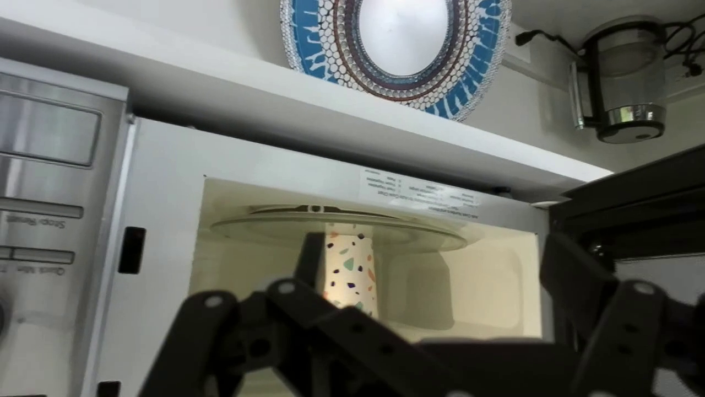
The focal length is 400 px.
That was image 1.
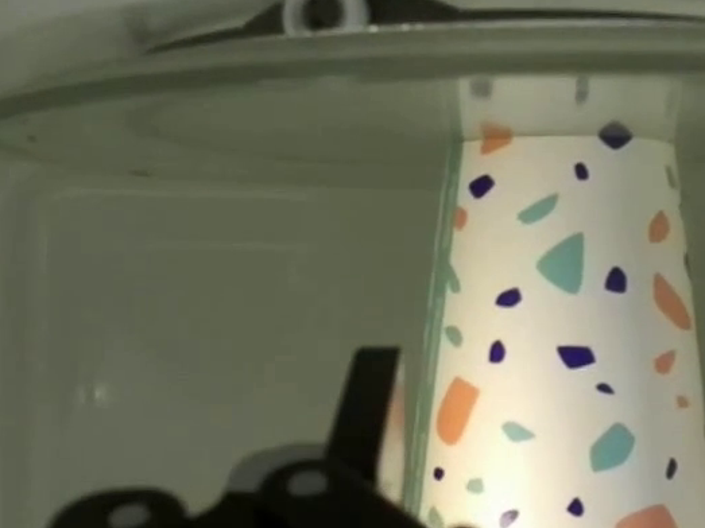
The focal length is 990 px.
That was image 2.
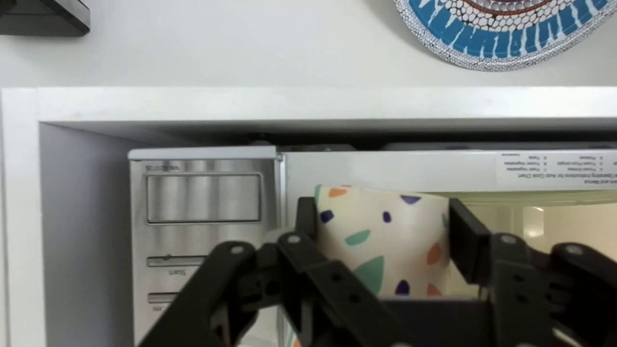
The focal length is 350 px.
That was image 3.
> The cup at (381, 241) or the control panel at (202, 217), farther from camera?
the control panel
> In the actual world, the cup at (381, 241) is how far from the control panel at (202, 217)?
12.3 cm
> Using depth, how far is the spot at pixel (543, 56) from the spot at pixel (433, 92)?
53.2 cm
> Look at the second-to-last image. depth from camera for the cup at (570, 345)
22.0 cm
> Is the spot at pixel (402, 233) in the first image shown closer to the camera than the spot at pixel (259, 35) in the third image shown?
yes
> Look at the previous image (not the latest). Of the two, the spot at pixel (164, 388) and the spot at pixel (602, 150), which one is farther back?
the spot at pixel (164, 388)
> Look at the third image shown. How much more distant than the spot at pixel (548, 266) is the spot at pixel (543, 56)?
48.8 cm
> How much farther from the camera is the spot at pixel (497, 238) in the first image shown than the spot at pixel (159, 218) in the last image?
22.6 cm
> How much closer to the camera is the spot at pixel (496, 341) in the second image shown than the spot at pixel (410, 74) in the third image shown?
38.7 cm
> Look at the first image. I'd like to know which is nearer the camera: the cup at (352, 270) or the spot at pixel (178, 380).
the spot at pixel (178, 380)
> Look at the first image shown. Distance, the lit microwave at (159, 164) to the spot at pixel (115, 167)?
3.8 cm
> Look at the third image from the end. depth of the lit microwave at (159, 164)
24.6 cm
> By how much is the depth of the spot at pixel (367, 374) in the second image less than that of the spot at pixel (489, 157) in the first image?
18.0 cm
